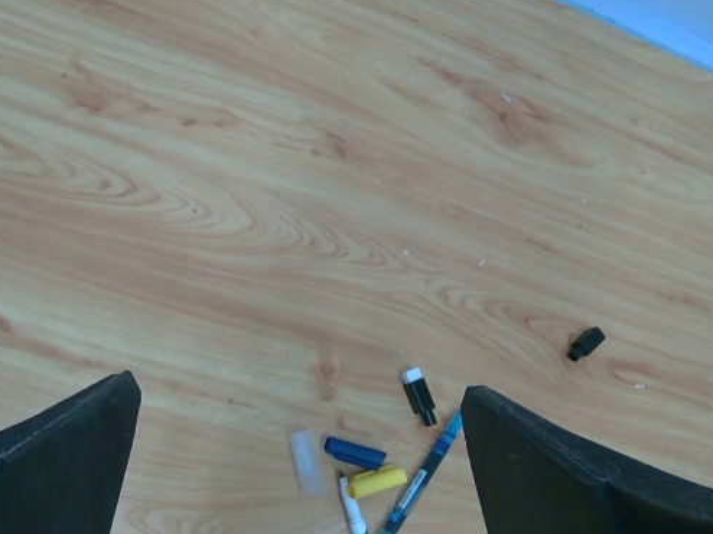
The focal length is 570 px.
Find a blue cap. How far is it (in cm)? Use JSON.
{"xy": [354, 451], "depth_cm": 37.3}
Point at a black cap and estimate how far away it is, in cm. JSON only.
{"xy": [419, 397], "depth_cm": 39.3}
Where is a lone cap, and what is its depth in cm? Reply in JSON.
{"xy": [585, 344], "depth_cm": 43.8}
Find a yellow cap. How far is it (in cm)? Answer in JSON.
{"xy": [377, 482], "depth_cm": 37.0}
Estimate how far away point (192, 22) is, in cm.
43.3
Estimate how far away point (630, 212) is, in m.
0.496
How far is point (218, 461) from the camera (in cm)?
35.9
